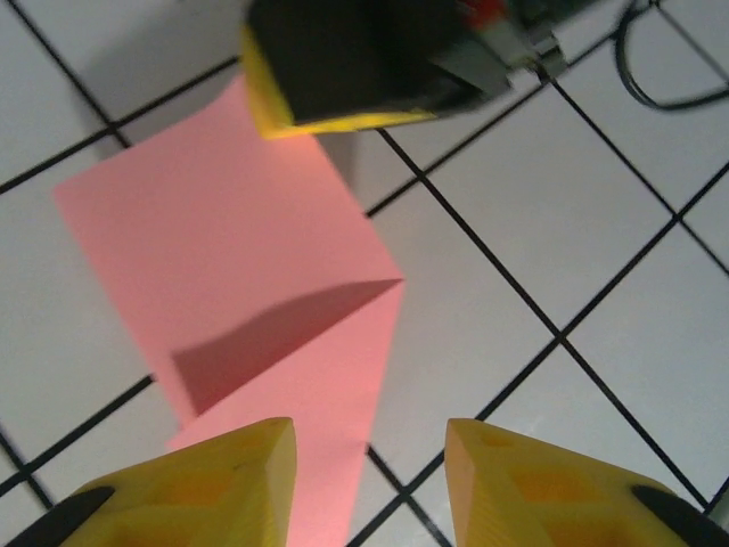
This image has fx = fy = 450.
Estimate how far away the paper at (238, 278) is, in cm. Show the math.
Actual size ≈ 15.9 cm
Endpoints: (154, 138), (358, 478)
Size in the image = √((358 - 154)² + (478 - 138)²) = 397 px
Depth = focal length × actual size / size in the image = 450 × 15.9 / 397 = 18.0 cm
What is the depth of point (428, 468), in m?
0.185
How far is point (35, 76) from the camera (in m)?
0.197
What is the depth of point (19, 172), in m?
0.186
